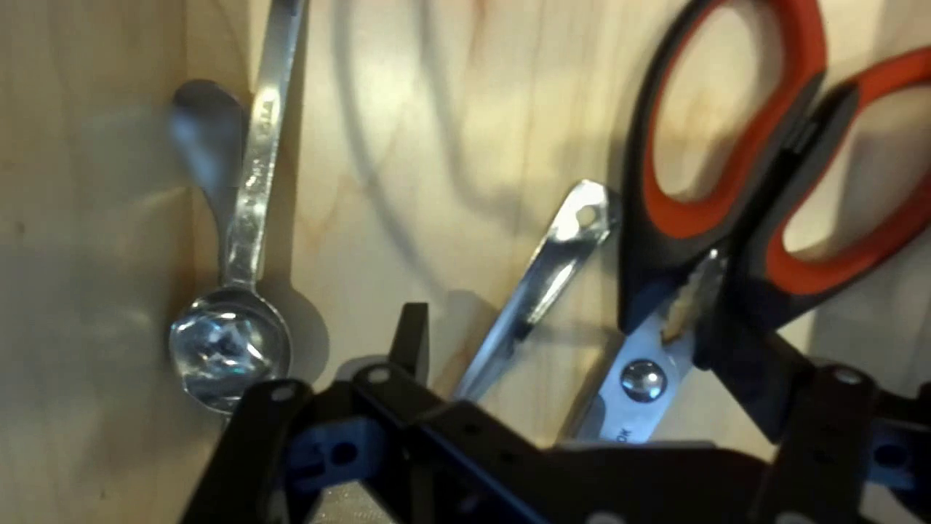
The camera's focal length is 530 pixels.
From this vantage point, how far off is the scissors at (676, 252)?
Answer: 16.0 centimeters.
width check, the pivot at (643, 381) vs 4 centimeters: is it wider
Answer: No.
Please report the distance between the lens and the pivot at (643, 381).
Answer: 18.5 centimeters.
